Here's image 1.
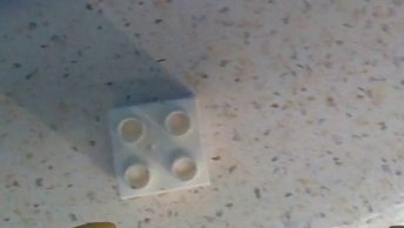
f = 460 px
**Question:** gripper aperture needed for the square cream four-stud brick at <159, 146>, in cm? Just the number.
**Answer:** 3.0

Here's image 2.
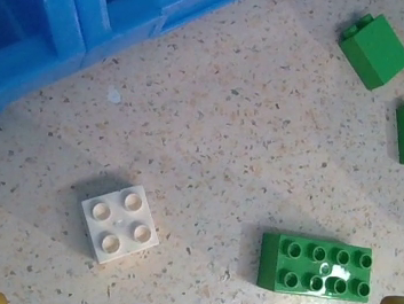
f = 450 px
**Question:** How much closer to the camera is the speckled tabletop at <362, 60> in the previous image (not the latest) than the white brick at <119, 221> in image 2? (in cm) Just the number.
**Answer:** 2.9

